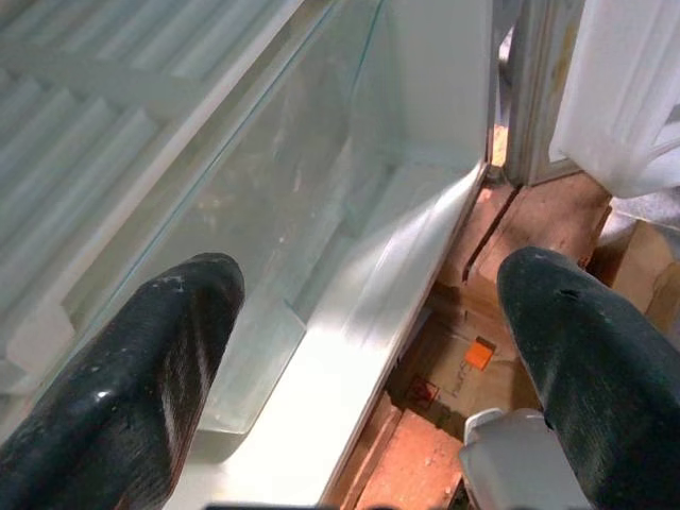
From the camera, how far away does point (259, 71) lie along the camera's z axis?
248 millimetres

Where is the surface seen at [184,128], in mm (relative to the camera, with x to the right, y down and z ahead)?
(-82, -67, 218)

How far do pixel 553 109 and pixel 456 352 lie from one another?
1.253 ft

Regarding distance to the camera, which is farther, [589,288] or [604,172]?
[604,172]

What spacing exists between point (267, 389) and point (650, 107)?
1.211ft

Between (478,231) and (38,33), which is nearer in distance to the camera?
(38,33)

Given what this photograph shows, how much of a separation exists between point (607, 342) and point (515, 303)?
2.8 centimetres

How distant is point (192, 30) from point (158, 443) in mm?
256

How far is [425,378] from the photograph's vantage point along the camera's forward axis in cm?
63.7

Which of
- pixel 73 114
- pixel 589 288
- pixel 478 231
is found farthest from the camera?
pixel 478 231

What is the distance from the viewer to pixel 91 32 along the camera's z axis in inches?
10.59

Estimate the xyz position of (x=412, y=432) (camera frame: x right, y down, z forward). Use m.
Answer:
(0.087, 0.220, 0.531)

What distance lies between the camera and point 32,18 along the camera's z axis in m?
0.29

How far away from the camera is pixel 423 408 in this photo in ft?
2.03

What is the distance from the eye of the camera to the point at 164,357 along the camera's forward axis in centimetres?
6.2

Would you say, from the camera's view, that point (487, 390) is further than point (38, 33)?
Yes

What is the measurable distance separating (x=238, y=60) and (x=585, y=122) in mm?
293

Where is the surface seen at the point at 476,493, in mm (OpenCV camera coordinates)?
(86, 152, 271)

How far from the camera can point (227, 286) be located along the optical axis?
0.09 meters

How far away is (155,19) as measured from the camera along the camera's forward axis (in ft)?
0.86

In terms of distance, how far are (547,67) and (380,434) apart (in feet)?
1.32

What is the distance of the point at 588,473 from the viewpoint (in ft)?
0.23

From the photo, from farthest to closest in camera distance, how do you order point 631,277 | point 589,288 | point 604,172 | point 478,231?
point 631,277
point 478,231
point 604,172
point 589,288
